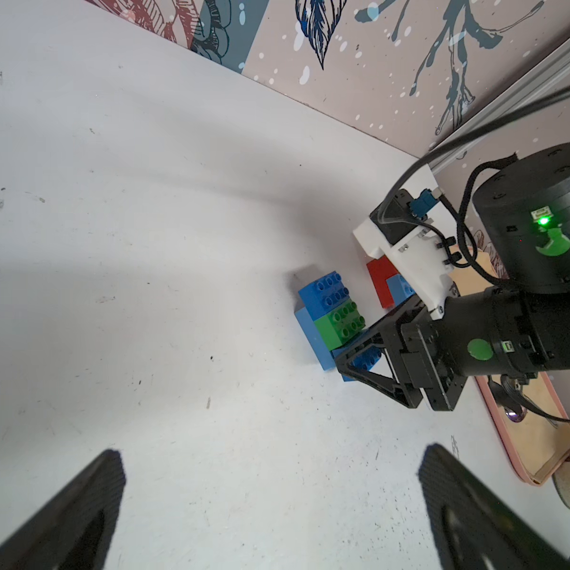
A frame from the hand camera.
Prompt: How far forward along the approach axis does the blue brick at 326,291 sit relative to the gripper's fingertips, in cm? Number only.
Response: 22.2

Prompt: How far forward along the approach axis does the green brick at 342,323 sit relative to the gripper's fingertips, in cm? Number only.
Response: 20.2

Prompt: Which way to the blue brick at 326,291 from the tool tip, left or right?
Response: right

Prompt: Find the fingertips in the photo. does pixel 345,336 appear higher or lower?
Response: higher

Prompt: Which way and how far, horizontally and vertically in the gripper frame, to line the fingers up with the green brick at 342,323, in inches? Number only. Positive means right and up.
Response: 2.9, -3.6

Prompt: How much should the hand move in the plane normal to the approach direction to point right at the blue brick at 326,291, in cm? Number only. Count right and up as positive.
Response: 5.8, -7.0

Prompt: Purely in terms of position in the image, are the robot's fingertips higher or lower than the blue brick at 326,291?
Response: lower

